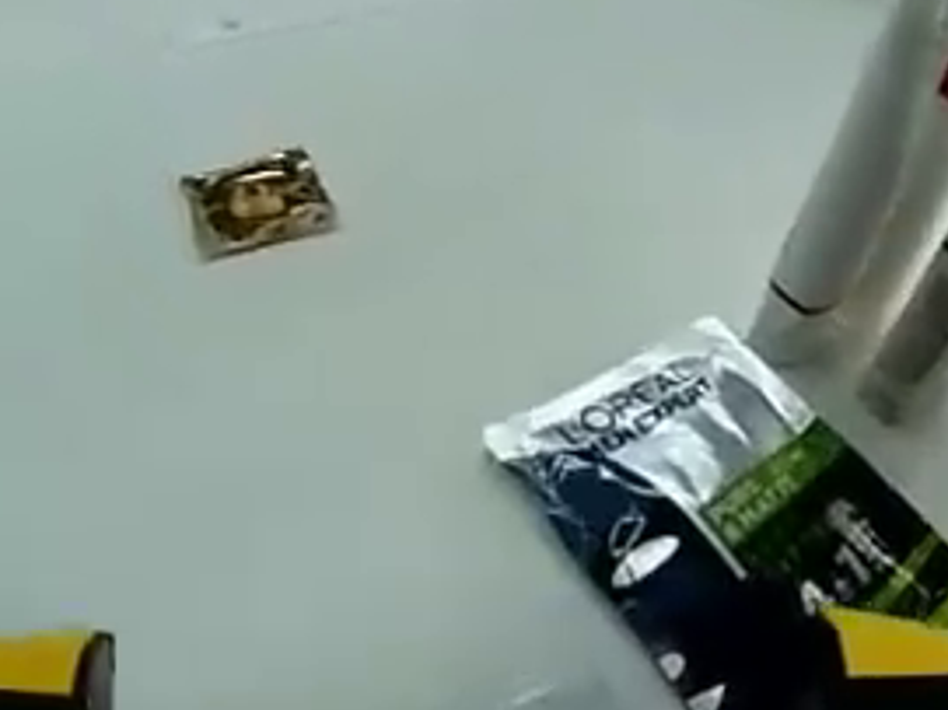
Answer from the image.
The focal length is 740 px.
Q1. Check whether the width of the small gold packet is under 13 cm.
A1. Yes.

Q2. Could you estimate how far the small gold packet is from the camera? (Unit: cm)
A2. 33.2

